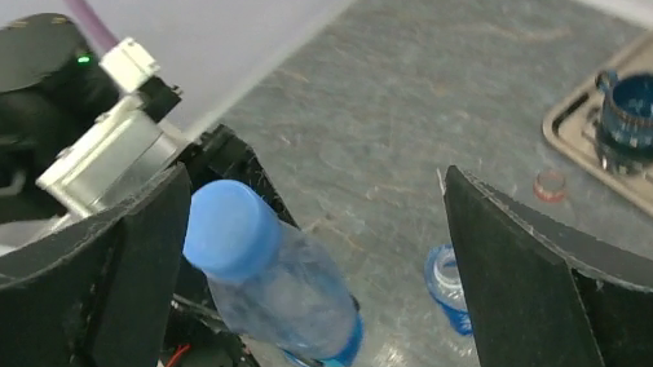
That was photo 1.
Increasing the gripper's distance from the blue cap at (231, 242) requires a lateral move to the right.
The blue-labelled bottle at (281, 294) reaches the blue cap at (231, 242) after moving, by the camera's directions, 1.3 cm to the left, 3.1 cm up and 3.7 cm back.
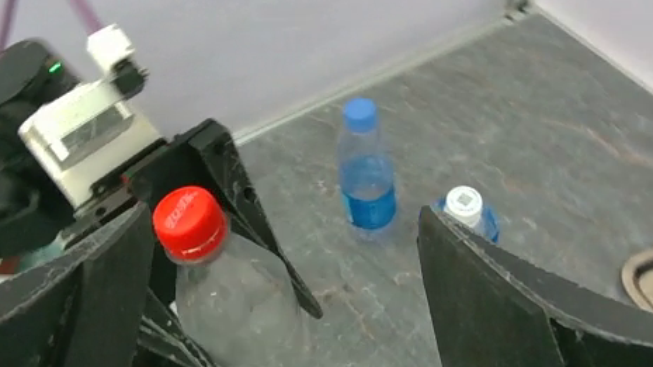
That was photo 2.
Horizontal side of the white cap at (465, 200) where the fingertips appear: left
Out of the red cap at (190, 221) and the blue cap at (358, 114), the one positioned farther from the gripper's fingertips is the blue cap.
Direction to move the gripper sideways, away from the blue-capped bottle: left.
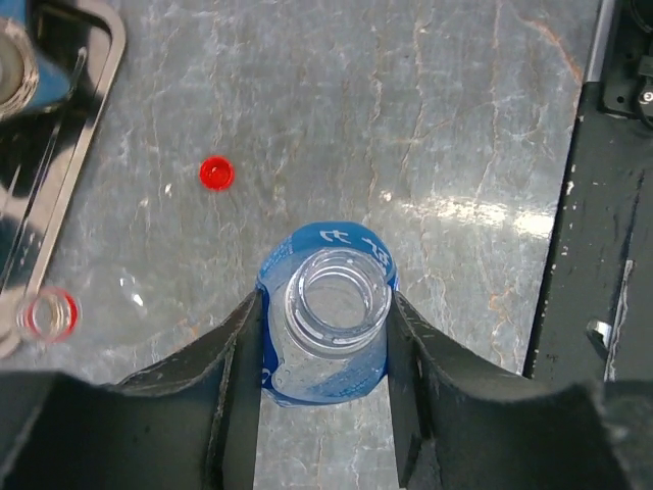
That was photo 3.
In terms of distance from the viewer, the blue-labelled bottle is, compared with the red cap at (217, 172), closer.
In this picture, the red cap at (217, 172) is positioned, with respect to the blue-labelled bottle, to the left.
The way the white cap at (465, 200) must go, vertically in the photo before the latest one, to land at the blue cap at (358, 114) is up.
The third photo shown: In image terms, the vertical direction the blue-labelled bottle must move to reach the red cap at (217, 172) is up.
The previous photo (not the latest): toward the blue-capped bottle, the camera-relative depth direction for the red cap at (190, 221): farther
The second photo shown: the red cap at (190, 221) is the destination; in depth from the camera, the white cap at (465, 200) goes closer
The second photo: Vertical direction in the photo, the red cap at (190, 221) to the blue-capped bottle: up.
